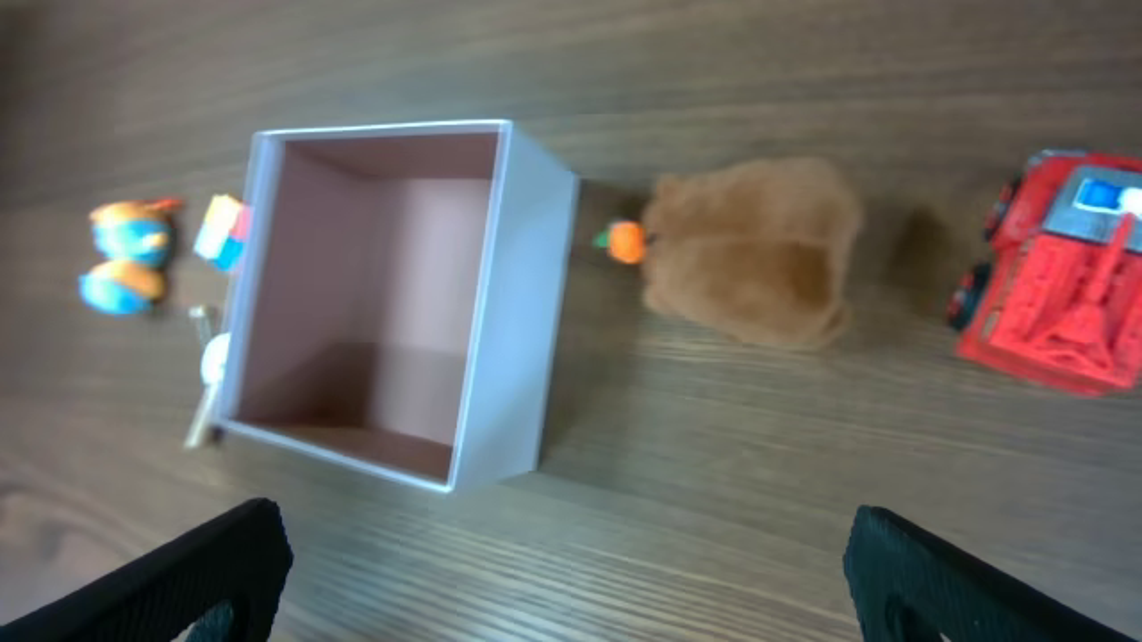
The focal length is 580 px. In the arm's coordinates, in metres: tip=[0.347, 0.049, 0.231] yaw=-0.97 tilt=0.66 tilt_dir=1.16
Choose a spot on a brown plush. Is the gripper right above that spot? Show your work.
Brown plush: at (752, 223)
Going straight down, the gripper lands at: (735, 432)
Gap right in the image ~ 0.019 m
Gap up in the image ~ 0.093 m
Image right, in the arm's axes = (cos(yaw), sin(yaw)) = (cos(-0.97), sin(-0.97)) = (0.565, -0.825)
Image up, in the arm's axes = (-sin(yaw), cos(yaw)) = (0.825, 0.565)
Move = gap right * image right + gap up * image up = 0.019 * (0.565, -0.825) + 0.093 * (0.825, 0.565) = (0.087, 0.037) m
New position = tip + move = (0.347, 0.049) + (0.087, 0.037) = (0.434, 0.086) m
Distance to move = sqrt(0.087**2 + 0.037**2) = 0.095 m
Lined up (within 0.02 m)? 0.095 >= 0.02, so no
